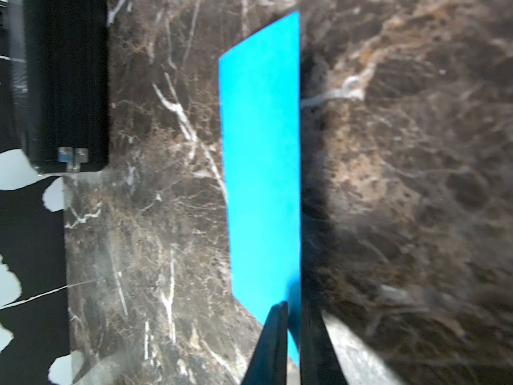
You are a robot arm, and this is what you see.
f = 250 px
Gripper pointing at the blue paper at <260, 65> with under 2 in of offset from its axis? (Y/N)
N

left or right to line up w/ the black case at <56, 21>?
left

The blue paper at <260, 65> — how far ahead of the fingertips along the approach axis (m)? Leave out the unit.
0.052

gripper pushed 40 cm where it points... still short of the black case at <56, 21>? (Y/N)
N

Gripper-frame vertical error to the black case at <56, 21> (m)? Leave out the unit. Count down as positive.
-0.102

